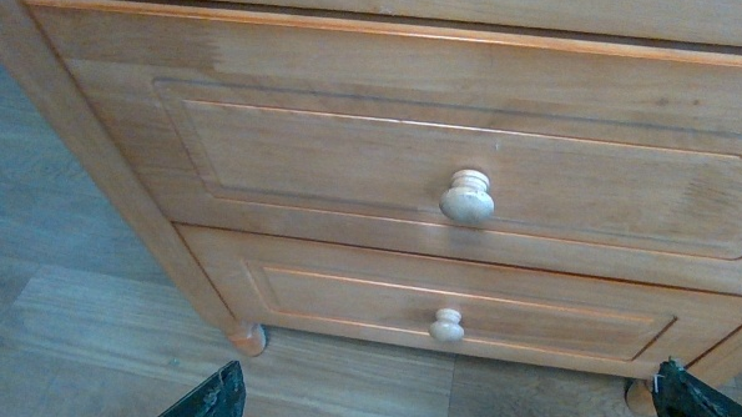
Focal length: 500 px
Counting only the direction the gripper points, the drawer at pixel <348, 144> is ahead of the jaw tips by 15.1 cm.
Depth aside, aligning with the drawer at pixel <348, 144> needs a move of 3.2 cm left and 0.2 cm up.
